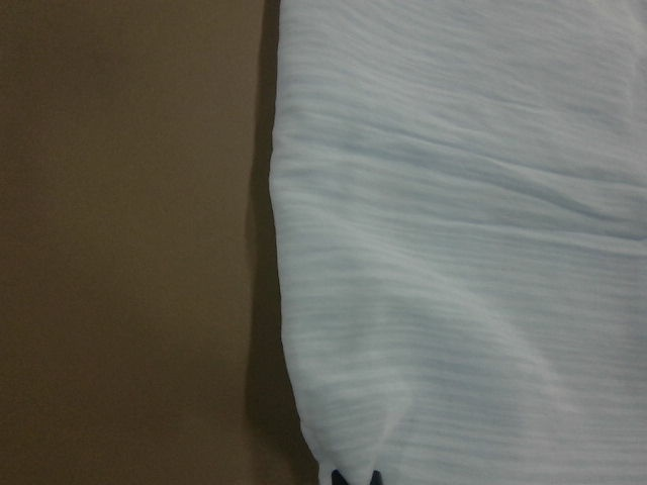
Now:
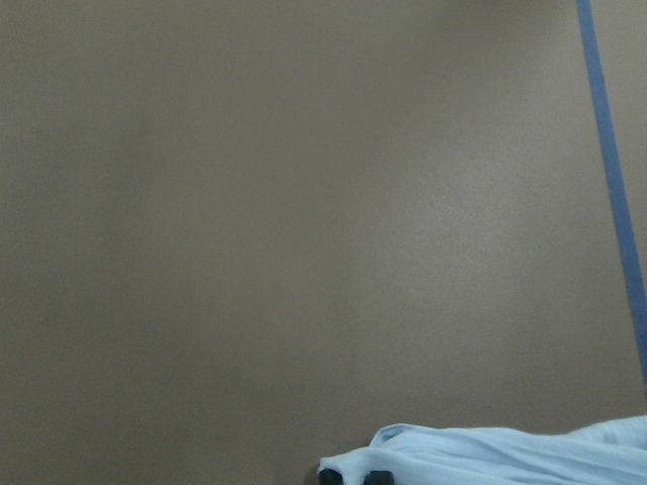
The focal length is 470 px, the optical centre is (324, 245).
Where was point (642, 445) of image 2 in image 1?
out of view
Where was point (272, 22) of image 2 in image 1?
out of view
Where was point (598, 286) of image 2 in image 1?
out of view
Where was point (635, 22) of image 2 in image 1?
out of view
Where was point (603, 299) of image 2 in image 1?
out of view
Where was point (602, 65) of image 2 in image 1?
out of view
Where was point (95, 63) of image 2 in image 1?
out of view
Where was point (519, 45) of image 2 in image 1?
out of view
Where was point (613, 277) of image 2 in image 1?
out of view
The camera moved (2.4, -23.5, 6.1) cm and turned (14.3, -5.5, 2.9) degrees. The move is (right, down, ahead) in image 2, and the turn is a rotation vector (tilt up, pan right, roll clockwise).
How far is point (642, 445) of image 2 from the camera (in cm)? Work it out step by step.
In image 1: out of view, so can't triangulate
Depth ≈ 19.6 cm
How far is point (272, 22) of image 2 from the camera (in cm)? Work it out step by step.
In image 1: out of view, so can't triangulate
Depth ≈ 26.4 cm
